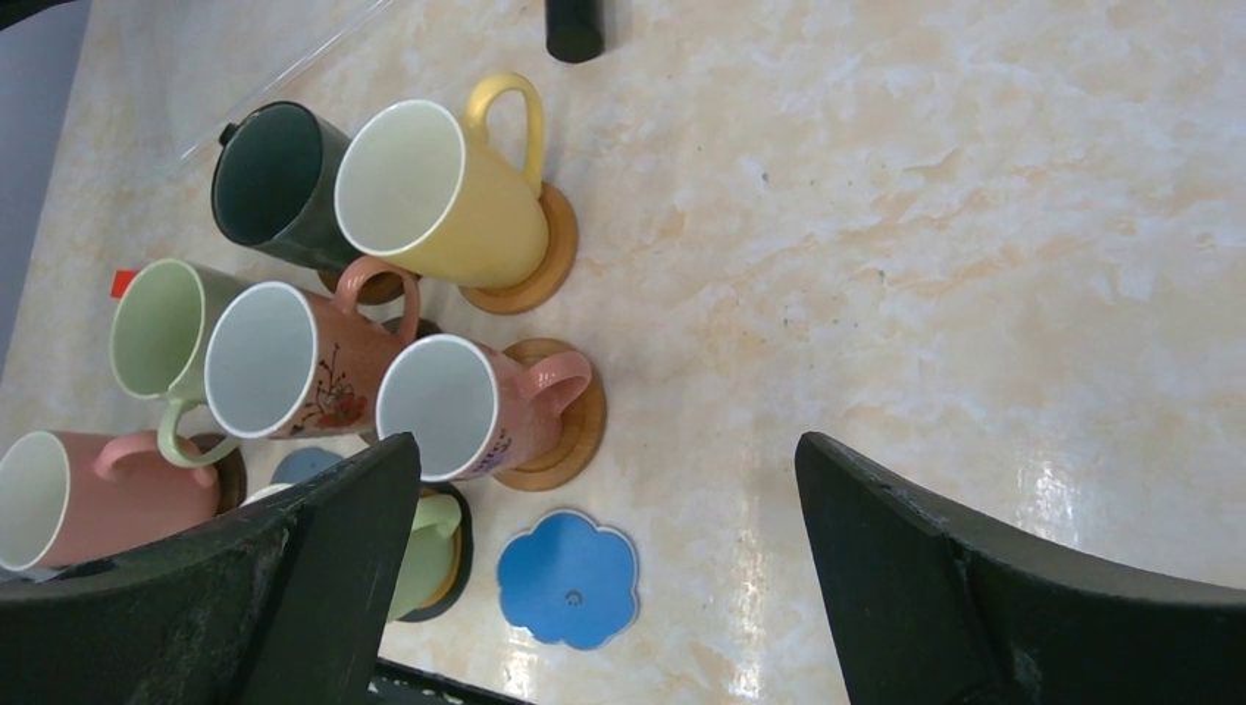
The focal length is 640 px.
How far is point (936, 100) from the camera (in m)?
0.324
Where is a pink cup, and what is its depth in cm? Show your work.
Pixel: (478, 404)
Edge pixels: (377, 400), (561, 424)
Size in the image = √((561 - 377)² + (424 - 400)²) = 186 px
Real size ≈ 9.4 cm
Depth = focal length · real size / size in the image = 640 · 9.4 / 186 = 32.3 cm
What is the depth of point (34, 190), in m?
0.683
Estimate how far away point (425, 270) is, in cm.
33.0
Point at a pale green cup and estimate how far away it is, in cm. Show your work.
Pixel: (179, 294)
Edge pixels: (168, 460), (183, 261)
Size in the image = √((183 - 168)² + (460 - 261)²) = 200 px
Real size ≈ 12.2 cm
Depth = focal length · real size / size in the image = 640 · 12.2 / 200 = 39.0 cm
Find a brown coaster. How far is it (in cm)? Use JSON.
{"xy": [512, 300], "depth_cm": 39.3}
